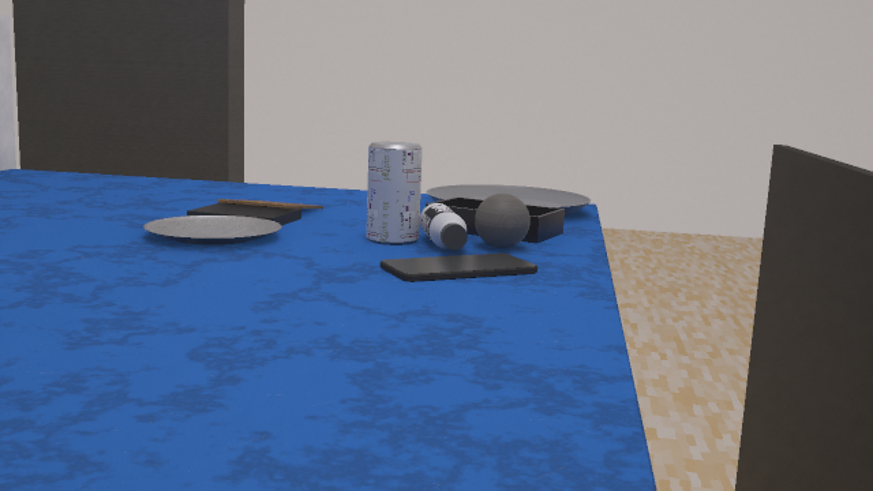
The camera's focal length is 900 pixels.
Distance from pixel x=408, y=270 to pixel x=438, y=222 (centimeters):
15.7 cm
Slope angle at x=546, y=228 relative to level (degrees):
90 degrees
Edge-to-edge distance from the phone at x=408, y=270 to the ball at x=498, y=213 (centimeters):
4.4 cm
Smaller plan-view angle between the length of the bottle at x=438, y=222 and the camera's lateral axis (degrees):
80 degrees
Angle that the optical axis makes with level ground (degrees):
11 degrees
